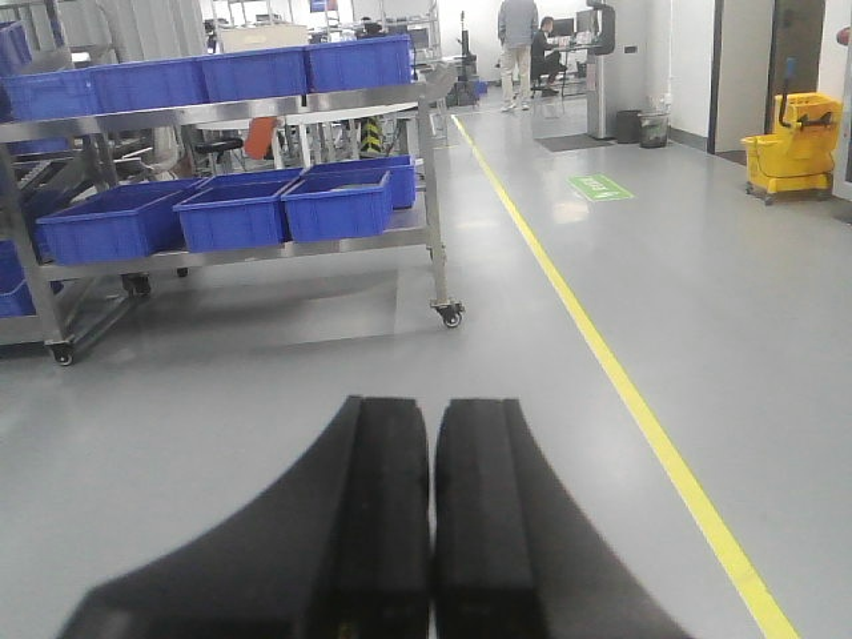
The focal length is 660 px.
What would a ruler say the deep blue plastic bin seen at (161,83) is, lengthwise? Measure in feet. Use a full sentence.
The longest visible dimension of the deep blue plastic bin seen at (161,83) is 1.2ft.
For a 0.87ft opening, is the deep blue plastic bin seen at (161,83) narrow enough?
Yes.
